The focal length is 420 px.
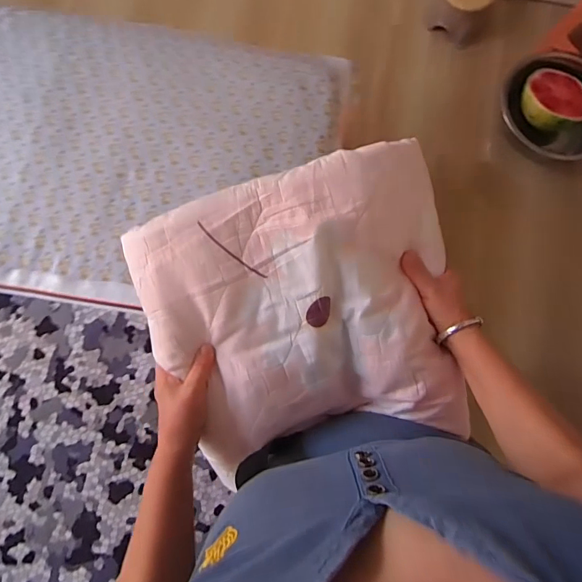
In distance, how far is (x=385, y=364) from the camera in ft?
1.53

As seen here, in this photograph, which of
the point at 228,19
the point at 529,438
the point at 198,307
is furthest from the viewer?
the point at 228,19

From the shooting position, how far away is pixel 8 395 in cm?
80.1

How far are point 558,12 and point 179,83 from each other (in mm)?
1509

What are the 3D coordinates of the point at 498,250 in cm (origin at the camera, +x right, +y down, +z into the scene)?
(85.1, -16.6, 170.0)

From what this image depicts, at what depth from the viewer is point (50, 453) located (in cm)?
78.7

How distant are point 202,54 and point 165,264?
2.359 feet

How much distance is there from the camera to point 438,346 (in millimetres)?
488

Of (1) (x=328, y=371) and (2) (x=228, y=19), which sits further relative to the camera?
(2) (x=228, y=19)

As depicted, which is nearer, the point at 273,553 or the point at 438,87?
the point at 273,553

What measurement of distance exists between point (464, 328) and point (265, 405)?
236mm

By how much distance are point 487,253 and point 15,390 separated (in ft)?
5.45

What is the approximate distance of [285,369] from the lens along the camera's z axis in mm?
467

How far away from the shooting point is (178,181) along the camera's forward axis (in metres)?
0.87

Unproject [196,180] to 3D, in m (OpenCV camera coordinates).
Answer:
(-0.198, -0.233, 0.875)

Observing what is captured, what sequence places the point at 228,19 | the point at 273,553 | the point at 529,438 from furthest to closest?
1. the point at 228,19
2. the point at 529,438
3. the point at 273,553

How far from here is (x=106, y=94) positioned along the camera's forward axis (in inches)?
35.56

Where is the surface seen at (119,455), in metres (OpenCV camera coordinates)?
(-0.322, 0.308, 0.781)

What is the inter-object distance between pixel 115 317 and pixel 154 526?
49.8 cm

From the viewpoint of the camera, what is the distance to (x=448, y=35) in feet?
5.33

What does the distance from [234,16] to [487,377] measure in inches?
72.73

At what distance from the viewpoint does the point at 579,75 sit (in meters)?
1.52

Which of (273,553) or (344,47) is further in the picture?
(344,47)
